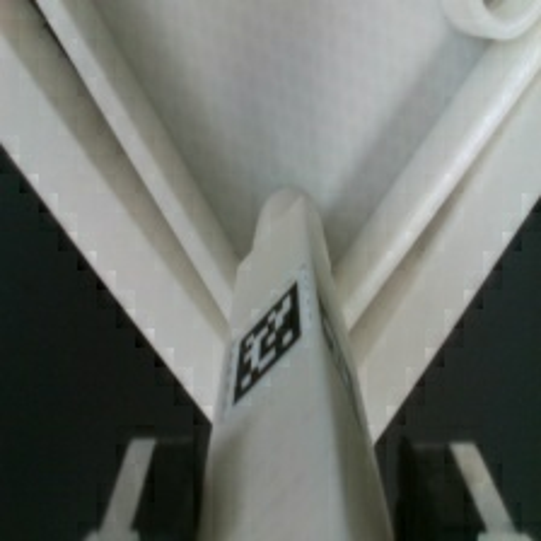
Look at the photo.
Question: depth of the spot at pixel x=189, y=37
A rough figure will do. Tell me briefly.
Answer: Looks like 16 cm.

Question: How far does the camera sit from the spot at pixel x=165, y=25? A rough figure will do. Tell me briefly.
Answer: Somewhere near 16 cm.

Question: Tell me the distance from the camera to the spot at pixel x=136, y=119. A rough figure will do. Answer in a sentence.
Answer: It's about 15 cm away.

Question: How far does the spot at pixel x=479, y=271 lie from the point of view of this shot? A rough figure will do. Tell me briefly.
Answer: Close to 15 cm.

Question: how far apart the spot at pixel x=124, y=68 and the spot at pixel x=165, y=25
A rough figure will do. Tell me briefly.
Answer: About 2 cm apart.

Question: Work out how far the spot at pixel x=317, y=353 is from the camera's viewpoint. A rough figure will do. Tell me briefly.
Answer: Close to 8 cm.

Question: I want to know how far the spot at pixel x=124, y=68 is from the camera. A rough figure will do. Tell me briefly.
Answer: Roughly 16 cm from the viewpoint.

